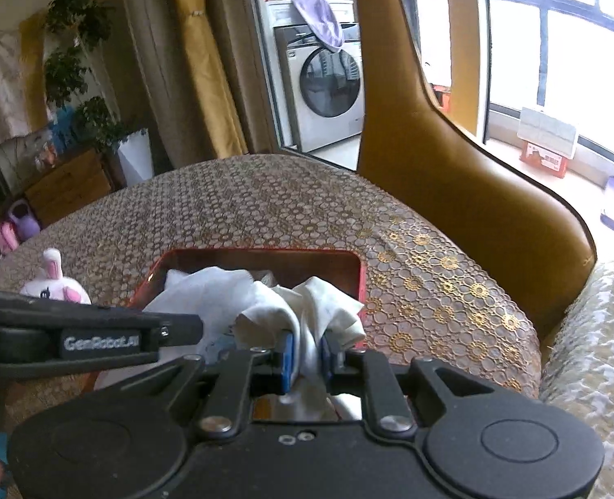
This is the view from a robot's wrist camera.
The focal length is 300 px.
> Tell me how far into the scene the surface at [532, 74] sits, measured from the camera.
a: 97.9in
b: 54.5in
b
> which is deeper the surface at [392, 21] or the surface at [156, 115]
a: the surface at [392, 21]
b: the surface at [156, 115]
b
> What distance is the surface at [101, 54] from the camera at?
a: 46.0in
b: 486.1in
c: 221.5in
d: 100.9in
a
